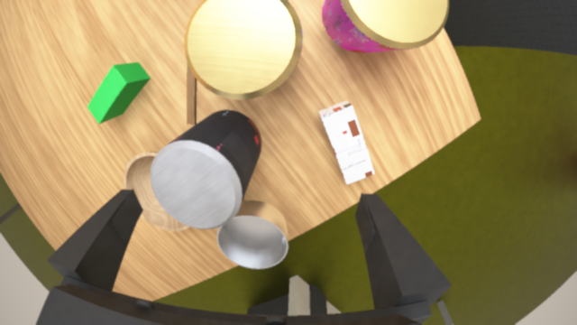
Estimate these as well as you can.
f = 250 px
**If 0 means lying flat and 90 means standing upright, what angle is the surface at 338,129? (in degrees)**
0

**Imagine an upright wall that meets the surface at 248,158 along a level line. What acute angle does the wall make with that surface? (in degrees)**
0

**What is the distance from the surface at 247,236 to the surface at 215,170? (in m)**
0.182

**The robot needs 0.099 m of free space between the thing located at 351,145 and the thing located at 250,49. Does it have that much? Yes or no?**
no

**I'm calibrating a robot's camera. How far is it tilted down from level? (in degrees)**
66

